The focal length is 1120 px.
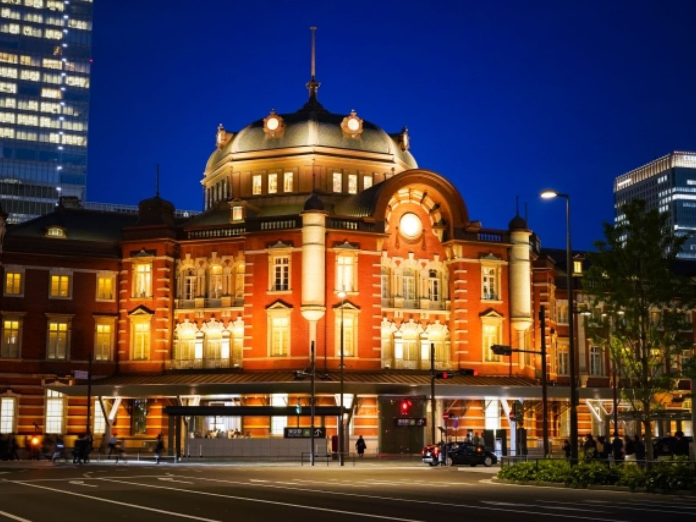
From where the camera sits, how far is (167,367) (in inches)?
2733

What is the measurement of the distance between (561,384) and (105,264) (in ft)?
102

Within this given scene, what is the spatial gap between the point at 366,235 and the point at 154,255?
13.5 metres

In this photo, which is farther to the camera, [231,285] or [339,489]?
[231,285]

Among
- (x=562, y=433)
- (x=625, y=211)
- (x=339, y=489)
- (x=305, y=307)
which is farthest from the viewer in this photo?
(x=562, y=433)

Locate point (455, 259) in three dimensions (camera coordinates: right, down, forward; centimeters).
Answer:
(670, -10, 6969)

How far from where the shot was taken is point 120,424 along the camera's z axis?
2723 inches

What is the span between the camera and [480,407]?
223 feet

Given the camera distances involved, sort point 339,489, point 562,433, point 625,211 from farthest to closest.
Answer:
point 562,433, point 625,211, point 339,489

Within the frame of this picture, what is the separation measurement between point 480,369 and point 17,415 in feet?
93.1

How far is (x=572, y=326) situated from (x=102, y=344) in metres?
40.5

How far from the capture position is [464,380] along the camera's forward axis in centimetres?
6701

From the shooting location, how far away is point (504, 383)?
220 feet

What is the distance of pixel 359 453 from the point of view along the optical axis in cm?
6200

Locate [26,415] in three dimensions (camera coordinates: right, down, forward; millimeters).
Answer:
(-19607, 9424, 68416)

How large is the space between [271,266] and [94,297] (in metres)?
12.2

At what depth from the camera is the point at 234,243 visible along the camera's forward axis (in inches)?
2741

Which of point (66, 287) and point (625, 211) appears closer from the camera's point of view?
point (625, 211)

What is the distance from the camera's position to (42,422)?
6860cm

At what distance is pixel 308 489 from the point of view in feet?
110

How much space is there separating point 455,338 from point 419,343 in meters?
2.25

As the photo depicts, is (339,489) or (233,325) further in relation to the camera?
(233,325)

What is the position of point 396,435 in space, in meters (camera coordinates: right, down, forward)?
(2.84, 10.28, 65.94)
